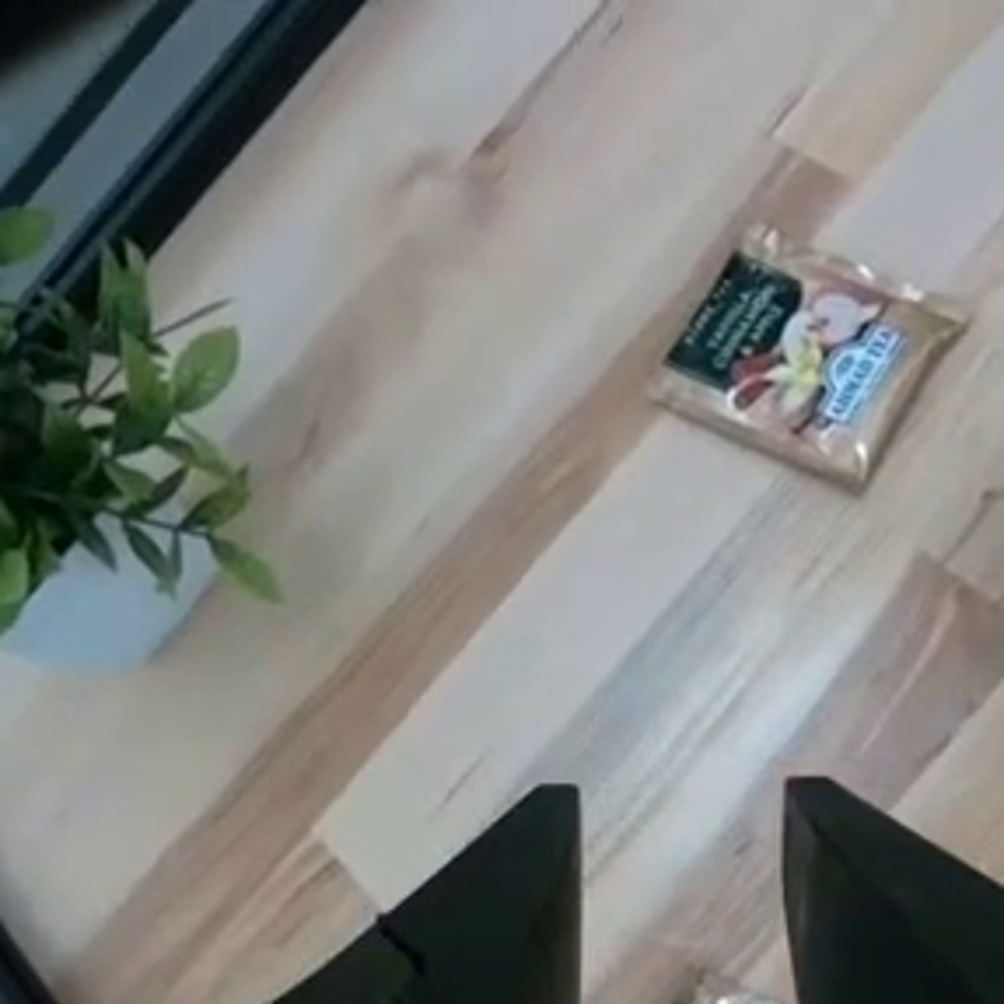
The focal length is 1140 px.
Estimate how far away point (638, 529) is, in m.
0.35
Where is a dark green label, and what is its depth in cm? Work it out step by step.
Position in the image: (736, 327)
Opposite edges: (704, 380), (773, 270)
Size in pixels = √((773 - 704)² + (380 - 270)²) = 130 px
True size ≈ 4.1 cm
Distance from the camera = focal length × true size / size in pixels = 1140 × 4.1 / 130 = 36.0 cm
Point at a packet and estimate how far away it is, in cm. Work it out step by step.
Position in the image: (813, 344)
Opposite edges: (699, 307), (910, 400)
Size in pixels = √((910 - 699)² + (400 - 307)²) = 231 px
True size ≈ 7.3 cm
Distance from the camera = focal length × true size / size in pixels = 1140 × 7.3 / 231 = 36.0 cm
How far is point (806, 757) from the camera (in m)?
0.32
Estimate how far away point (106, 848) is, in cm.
38.6
